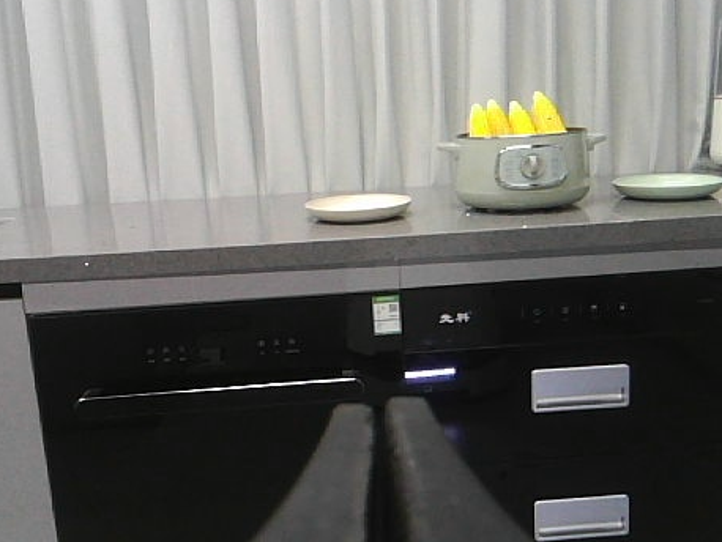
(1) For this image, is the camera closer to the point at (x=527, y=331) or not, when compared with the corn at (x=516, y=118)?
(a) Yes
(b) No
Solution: a
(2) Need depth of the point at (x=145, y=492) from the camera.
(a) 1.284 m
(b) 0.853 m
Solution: a
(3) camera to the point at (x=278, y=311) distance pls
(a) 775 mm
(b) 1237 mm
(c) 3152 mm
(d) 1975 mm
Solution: b
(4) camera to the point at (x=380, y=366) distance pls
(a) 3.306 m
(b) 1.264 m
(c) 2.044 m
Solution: b
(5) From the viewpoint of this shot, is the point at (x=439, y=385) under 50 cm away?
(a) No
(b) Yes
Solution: a
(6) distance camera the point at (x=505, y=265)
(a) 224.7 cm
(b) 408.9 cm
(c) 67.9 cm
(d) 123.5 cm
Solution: d
